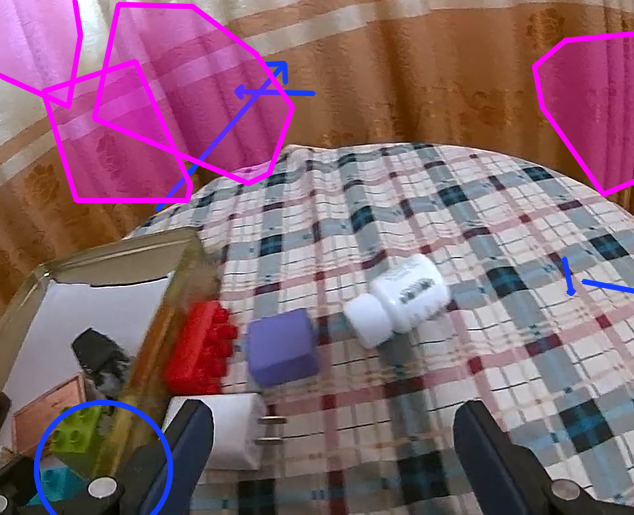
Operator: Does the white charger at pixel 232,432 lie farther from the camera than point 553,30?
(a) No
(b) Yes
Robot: a
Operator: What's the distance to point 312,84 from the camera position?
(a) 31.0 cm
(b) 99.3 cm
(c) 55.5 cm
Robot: c
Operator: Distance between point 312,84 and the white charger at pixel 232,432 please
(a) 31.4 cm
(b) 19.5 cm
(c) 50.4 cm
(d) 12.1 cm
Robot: c
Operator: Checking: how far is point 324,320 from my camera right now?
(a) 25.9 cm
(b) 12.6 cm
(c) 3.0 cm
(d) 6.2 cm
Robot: a
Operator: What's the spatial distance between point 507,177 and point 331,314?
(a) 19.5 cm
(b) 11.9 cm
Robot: a
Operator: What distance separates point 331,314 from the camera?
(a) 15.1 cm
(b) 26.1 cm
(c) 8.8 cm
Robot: b
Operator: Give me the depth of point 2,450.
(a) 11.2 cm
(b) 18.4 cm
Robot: b
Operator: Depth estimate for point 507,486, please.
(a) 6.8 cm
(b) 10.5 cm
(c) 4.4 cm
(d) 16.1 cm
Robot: a
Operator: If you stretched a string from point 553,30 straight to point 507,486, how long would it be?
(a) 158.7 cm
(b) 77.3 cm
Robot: b
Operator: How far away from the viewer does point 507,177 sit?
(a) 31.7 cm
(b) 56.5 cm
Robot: a
